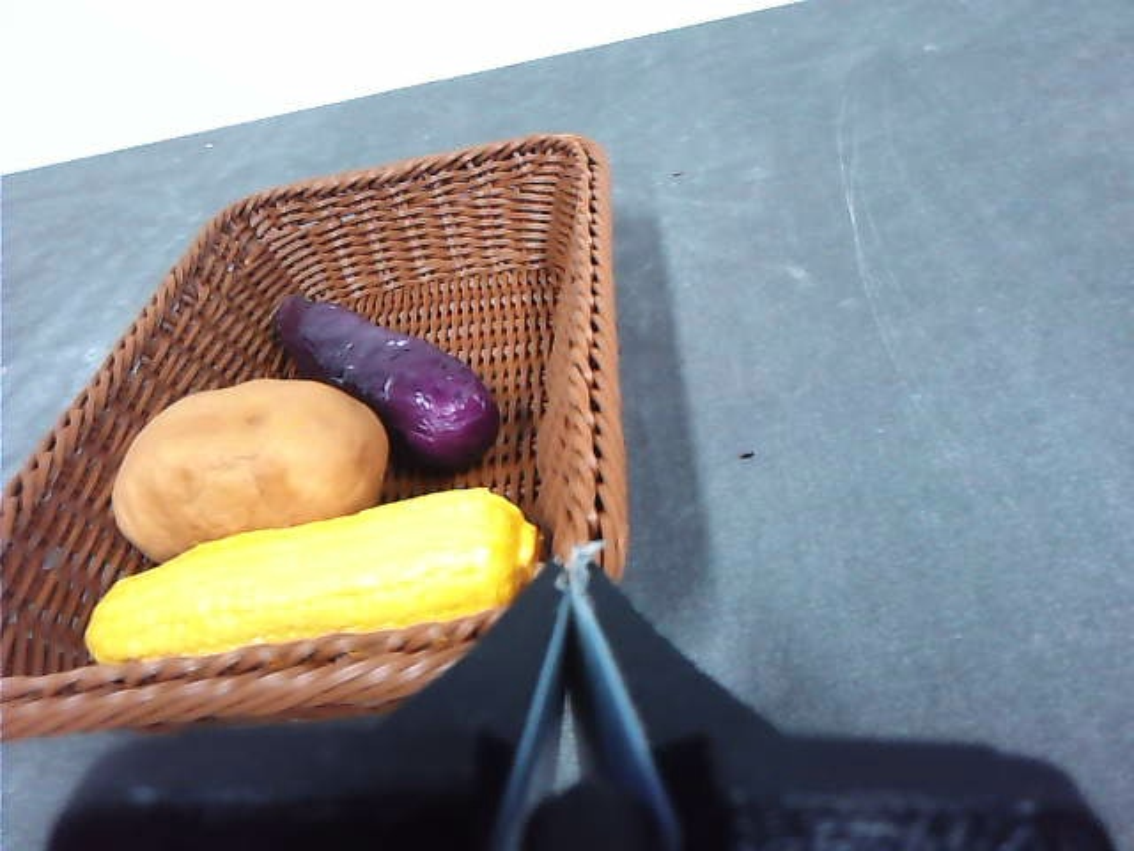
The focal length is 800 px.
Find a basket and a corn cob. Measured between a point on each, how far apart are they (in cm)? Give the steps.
Basket: pixel (574, 335), depth: about 26.4 cm
Corn cob: pixel (321, 569), depth: about 21.7 cm
Gap in the image plane: about 9.7 cm
Depth gap = 26.4 - 21.7 = 4.7 cm
Distance = sqrt(gap in the image plane^2 + depth gap^2) = sqrt(9.7^2 + 4.7^2) = 10.8 cm
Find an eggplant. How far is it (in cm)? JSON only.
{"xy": [388, 376], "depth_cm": 27.7}
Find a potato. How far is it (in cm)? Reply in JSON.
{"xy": [248, 465], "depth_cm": 23.5}
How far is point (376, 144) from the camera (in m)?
0.606
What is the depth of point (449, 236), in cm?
39.6
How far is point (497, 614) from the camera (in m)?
0.180
